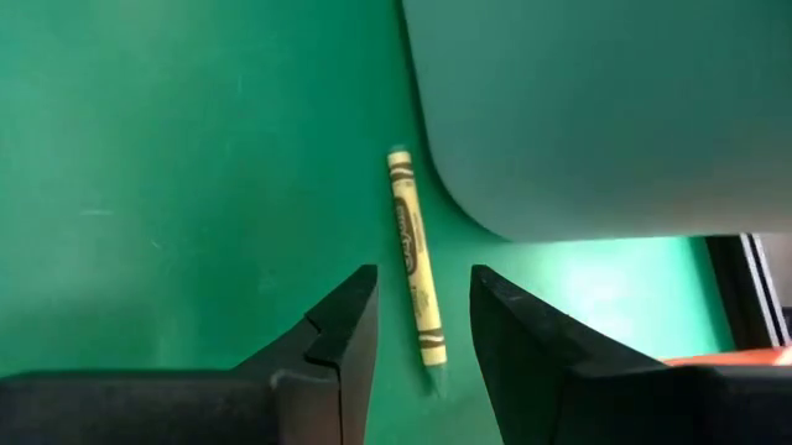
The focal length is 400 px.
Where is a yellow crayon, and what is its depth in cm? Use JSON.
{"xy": [415, 254], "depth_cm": 14.4}
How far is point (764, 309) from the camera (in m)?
0.22
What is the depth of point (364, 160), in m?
0.15
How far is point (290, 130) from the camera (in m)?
0.14
